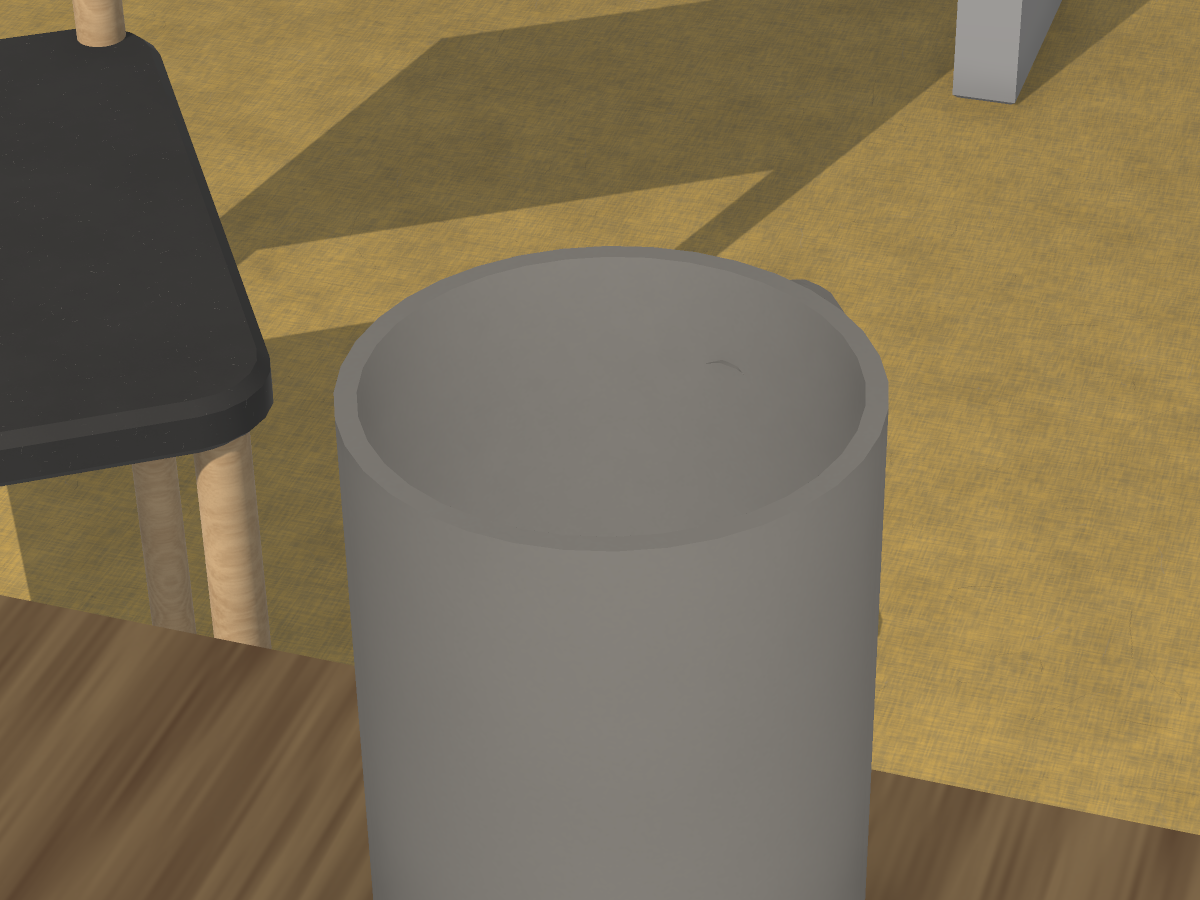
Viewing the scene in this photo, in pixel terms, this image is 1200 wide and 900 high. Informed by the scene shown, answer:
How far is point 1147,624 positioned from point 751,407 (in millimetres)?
1602

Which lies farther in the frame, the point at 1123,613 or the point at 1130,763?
the point at 1123,613

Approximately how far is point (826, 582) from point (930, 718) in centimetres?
154.7

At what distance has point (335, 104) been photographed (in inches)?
102.77

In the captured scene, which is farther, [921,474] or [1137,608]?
[921,474]

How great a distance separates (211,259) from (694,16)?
51.99 inches

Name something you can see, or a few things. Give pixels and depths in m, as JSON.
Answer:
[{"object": "mug", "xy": [621, 648], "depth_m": 0.364}]

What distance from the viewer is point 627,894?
387 mm

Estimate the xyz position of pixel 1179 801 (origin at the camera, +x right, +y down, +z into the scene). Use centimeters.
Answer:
(35.9, 21.8, 183.1)

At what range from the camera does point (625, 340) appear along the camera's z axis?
16.53 inches

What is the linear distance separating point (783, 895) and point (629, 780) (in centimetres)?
3.5

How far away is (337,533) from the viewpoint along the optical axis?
2.078 m

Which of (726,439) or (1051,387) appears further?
(1051,387)

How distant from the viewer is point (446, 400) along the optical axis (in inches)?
16.31

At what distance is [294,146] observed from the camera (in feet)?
8.358

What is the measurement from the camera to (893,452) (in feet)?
7.054

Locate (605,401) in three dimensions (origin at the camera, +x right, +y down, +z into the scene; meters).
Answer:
(0.001, -0.007, 0.426)

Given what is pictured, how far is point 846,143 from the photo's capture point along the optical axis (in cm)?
253.7
